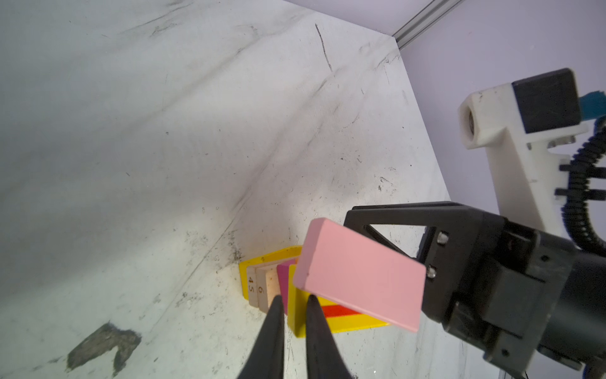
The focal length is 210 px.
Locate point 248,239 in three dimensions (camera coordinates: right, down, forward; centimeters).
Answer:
(-4.4, 4.4, 19.0)

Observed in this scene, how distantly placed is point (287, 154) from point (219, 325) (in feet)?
0.520

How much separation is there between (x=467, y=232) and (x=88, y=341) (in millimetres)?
222

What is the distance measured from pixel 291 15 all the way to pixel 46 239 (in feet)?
1.076

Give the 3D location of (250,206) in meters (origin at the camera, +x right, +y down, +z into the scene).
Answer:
(-0.044, 0.017, 0.198)

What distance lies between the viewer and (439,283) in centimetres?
12.4

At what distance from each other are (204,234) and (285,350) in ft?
0.392

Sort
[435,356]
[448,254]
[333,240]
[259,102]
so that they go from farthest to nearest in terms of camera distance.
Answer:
[435,356] > [259,102] > [448,254] > [333,240]

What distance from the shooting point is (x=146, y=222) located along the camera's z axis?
0.150 meters

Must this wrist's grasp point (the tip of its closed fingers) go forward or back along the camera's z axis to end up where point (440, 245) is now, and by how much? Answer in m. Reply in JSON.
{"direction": "forward", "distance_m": 0.031}

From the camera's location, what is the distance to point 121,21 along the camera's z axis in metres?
0.167

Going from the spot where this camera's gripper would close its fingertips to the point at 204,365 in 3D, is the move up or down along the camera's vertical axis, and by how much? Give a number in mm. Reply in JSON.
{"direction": "down", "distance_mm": 68}

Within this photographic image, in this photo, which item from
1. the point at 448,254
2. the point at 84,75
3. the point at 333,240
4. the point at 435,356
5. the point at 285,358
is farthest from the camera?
the point at 435,356

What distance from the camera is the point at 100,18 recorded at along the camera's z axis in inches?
6.26

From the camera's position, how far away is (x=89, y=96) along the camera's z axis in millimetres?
146

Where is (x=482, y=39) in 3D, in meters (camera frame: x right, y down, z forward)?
(0.376, -0.279, 0.432)

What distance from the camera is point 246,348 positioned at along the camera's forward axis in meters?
0.171

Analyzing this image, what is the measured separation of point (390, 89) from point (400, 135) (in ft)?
0.301

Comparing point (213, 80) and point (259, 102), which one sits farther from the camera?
point (259, 102)

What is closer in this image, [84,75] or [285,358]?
[84,75]

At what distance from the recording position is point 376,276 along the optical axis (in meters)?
0.094

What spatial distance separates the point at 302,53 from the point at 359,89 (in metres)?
0.118

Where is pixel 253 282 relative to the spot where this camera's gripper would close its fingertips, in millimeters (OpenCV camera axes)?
(-29, 10, 51)

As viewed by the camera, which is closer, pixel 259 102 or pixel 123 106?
pixel 123 106

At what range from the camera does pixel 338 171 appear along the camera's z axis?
28.0 cm

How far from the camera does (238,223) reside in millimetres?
188

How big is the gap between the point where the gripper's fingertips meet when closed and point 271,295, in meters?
0.043
